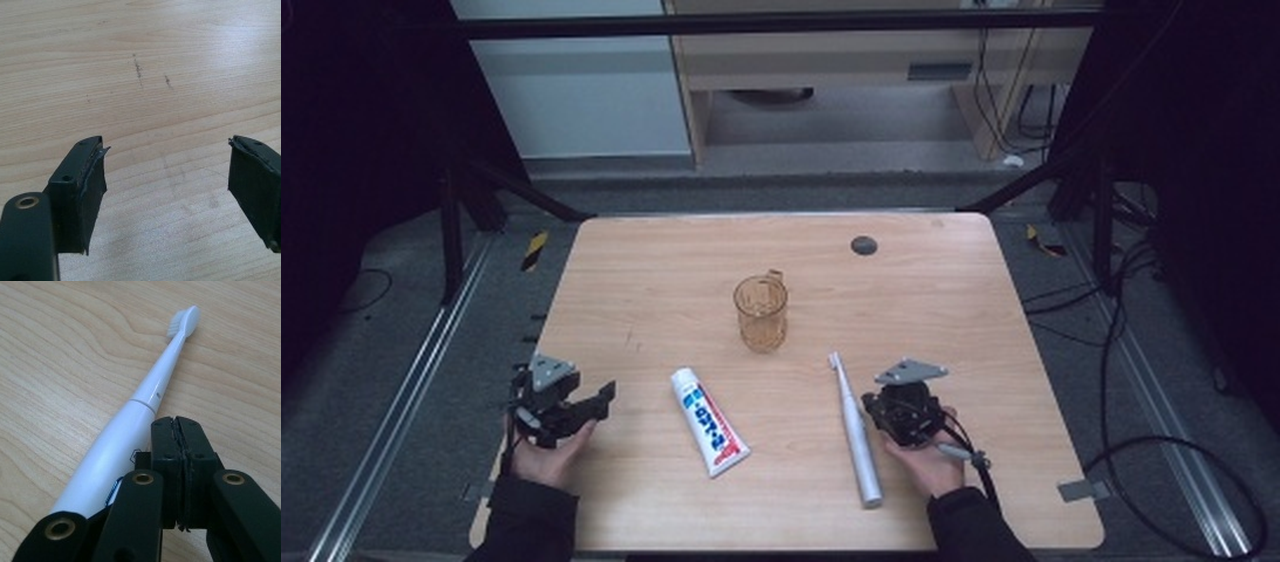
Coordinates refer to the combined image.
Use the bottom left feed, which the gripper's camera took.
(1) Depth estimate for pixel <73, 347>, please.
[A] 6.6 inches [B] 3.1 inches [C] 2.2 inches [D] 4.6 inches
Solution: [A]
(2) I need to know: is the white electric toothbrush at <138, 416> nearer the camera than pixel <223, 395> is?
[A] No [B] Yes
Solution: [B]
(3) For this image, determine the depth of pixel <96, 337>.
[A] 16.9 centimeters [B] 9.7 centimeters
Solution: [A]
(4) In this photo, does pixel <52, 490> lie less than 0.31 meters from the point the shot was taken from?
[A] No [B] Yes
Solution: [B]
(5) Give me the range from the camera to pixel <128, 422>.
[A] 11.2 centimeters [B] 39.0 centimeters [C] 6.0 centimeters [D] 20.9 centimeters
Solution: [A]
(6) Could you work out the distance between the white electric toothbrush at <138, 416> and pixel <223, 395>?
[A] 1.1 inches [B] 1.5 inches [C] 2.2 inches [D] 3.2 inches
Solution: [C]
